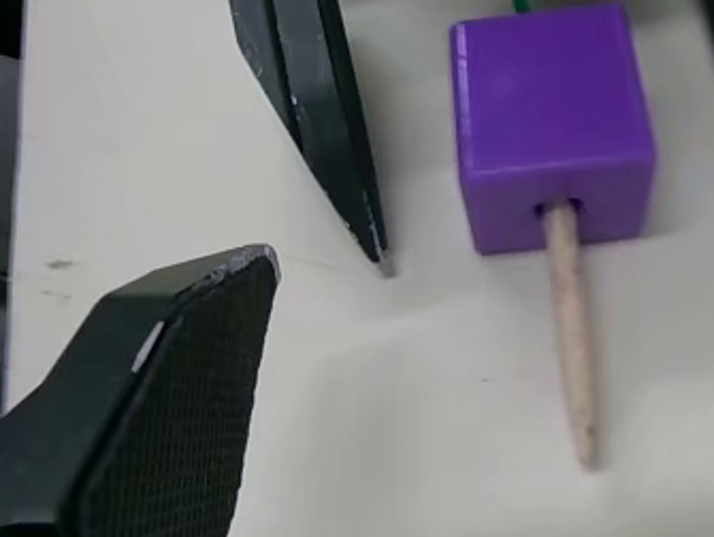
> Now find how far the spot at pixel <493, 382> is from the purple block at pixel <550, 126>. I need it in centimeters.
4.0 cm
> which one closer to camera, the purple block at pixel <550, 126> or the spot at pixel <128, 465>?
the spot at pixel <128, 465>
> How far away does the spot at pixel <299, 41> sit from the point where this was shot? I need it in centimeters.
13.2 cm
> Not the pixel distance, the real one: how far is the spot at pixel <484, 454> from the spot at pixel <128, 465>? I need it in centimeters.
6.9 cm
